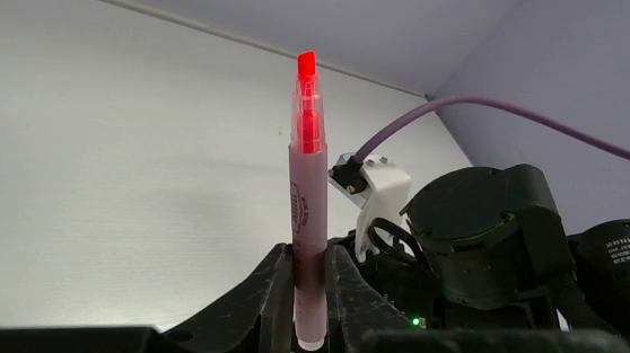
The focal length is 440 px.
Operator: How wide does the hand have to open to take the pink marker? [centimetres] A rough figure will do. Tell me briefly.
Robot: 1 centimetre wide.
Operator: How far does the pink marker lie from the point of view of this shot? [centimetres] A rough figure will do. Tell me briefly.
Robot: Depth: 12 centimetres.
